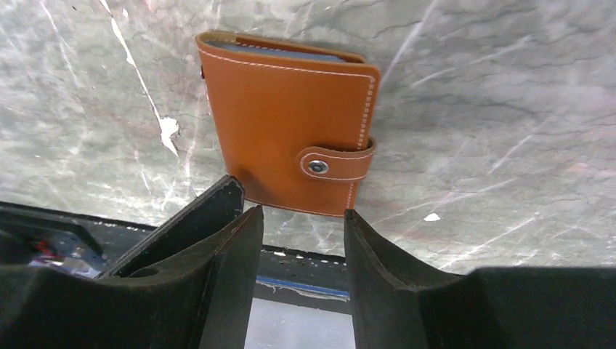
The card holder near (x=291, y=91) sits 2 in from the gripper's fingertips.
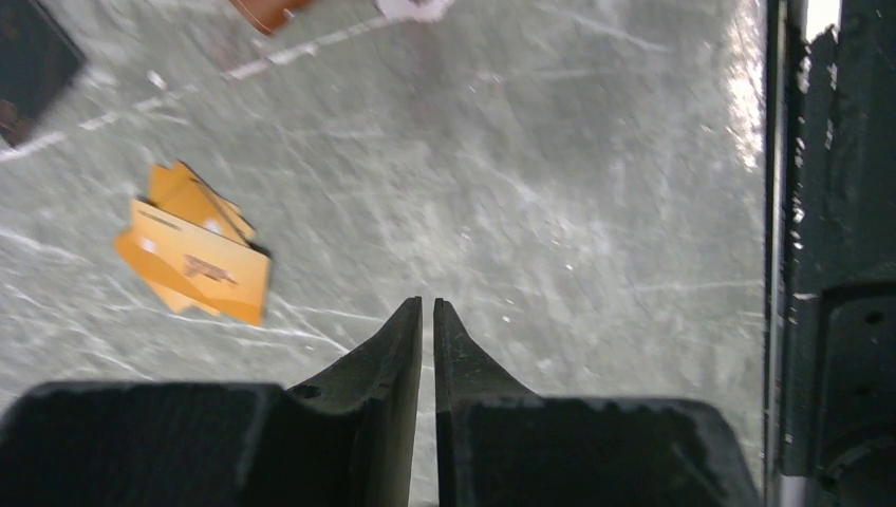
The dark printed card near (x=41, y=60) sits 9 in from the gripper's fingertips.
